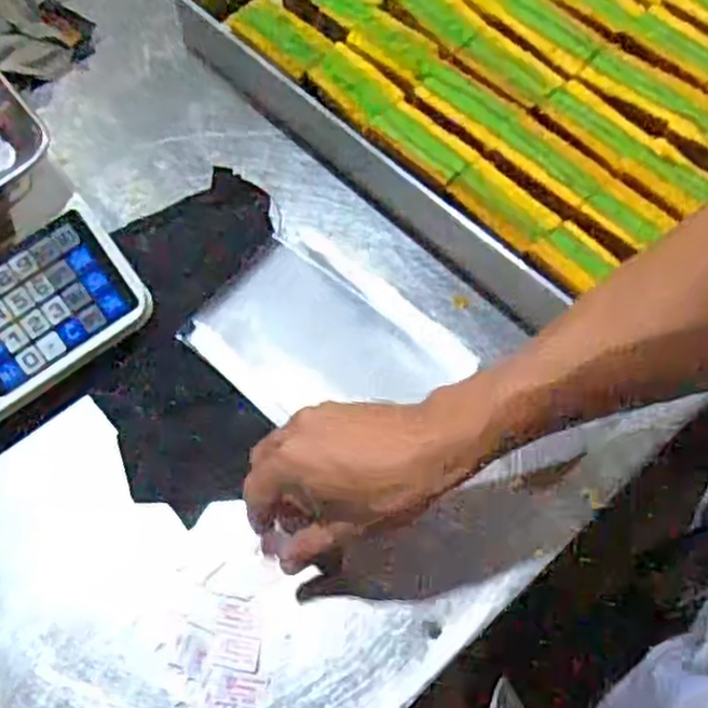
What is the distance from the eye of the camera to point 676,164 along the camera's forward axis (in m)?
0.561

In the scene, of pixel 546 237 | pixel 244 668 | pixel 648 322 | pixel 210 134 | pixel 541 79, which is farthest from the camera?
pixel 210 134

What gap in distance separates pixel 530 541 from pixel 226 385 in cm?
22.8

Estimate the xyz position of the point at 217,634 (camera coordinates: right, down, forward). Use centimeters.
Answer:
(-8.6, 17.6, 49.9)

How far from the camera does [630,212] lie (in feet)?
1.789

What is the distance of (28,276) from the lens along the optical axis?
1.757 feet

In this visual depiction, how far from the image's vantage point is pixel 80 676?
1.593 ft

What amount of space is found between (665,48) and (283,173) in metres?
0.285

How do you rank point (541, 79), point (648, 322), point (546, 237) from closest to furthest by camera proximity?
point (648, 322), point (546, 237), point (541, 79)

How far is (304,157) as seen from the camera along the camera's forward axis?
0.656 m

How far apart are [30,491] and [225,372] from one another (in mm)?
156

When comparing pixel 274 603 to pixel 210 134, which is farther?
pixel 210 134

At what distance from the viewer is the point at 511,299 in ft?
1.938

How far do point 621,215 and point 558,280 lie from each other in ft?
0.189

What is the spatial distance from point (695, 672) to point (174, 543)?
0.360m

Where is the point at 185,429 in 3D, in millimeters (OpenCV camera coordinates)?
(-118, 52, 560)

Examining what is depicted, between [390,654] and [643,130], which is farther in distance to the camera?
[643,130]

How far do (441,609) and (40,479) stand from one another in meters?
0.281

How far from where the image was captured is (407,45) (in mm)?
614

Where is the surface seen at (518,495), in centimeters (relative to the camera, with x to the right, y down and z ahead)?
(10.7, 9.3, 54.3)

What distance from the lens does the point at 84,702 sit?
478 millimetres

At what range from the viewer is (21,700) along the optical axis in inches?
18.73

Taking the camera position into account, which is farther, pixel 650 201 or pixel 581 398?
pixel 650 201
